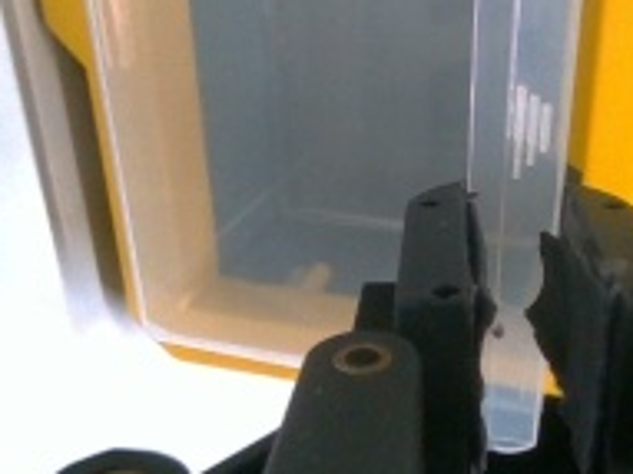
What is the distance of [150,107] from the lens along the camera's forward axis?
0.513 feet

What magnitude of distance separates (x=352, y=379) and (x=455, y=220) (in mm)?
30

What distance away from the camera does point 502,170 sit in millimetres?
87

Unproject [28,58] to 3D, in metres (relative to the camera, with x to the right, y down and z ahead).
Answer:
(-0.056, -0.036, 0.154)

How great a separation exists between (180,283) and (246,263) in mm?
17

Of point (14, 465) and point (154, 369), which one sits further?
point (154, 369)

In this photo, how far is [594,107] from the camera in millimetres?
122

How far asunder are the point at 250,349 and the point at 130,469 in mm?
103

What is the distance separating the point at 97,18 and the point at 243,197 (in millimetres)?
55

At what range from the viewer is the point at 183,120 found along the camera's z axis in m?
0.163

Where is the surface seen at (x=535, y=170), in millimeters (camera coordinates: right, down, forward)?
(27, -8, 85)

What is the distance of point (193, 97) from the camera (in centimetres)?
16.3

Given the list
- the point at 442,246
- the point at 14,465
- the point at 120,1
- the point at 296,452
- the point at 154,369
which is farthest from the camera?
the point at 154,369

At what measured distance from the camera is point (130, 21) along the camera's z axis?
14.7 cm

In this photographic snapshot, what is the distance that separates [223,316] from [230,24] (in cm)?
6.6

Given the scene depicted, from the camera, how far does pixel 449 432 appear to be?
0.236ft

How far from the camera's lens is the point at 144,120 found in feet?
0.514

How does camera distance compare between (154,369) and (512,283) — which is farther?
(154,369)

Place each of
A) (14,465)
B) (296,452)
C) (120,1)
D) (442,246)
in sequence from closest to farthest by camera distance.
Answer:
(296,452)
(442,246)
(120,1)
(14,465)

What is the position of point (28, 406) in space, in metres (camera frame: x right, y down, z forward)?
(-0.060, 0.036, 0.169)

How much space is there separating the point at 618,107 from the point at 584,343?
62mm

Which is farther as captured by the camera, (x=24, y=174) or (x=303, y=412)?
(x=24, y=174)

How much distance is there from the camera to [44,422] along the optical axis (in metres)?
0.174
